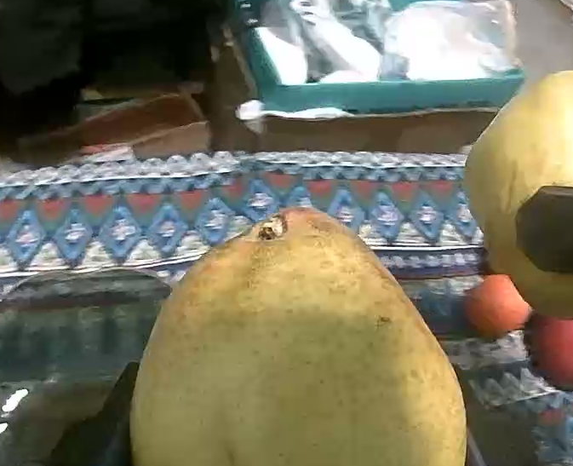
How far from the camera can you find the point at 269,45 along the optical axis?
0.606m

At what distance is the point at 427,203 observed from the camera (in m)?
0.418

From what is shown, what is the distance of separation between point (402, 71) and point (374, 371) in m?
0.586

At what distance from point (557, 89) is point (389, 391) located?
0.092 metres

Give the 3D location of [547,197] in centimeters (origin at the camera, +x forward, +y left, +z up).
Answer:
(10.0, -5.5, 0.8)

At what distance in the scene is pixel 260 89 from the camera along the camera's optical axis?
21.96 inches

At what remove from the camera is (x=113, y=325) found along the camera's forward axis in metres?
0.326

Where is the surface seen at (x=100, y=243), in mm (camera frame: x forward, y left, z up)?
(359, 134, -7)

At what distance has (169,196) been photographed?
15.19 inches

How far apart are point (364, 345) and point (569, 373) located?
0.324 metres

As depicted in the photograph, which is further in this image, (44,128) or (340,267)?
(44,128)

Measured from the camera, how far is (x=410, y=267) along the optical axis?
0.387 m

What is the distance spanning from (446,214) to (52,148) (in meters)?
0.592

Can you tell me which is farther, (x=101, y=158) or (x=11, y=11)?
(x=101, y=158)

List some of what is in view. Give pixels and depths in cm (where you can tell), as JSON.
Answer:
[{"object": "large yellow-green speckled pear", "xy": [298, 419], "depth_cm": 7.0}, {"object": "clear glass leaf-shaped dish", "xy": [38, 368]}]

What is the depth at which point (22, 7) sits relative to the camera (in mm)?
447

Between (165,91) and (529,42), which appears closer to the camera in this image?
(165,91)

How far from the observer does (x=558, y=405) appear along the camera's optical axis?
13.24 inches
